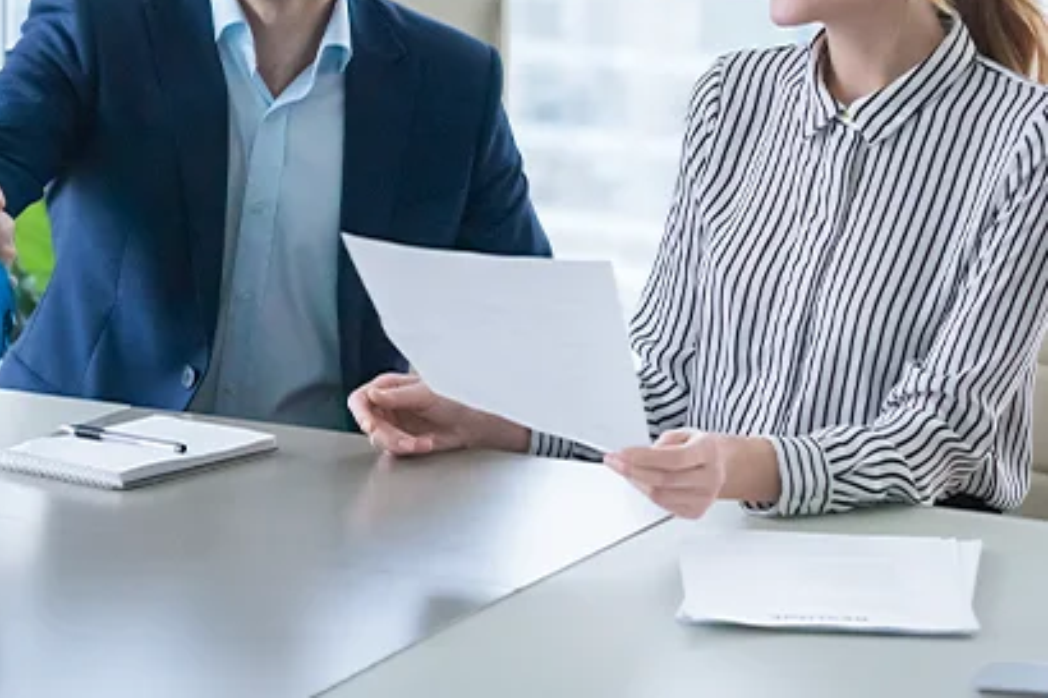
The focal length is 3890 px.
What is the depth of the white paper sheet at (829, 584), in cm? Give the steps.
Opposite edges: (681, 576), (975, 588)
Actual size across the view ~ 20.8 cm
Size in pixels = sqrt((975 - 681)**2 + (588 - 576)**2) = 294 px
Distance = focal length * actual size / size in pixels = 3890 * 20.8 / 294 = 275.2 cm
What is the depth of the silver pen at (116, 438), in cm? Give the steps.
Opposite edges: (64, 428), (187, 449)
Actual size across the view ~ 9.7 cm
Size in pixels = sqrt((187 - 64)**2 + (449 - 428)**2) = 125 px
Distance = focal length * actual size / size in pixels = 3890 * 9.7 / 125 = 301.9 cm
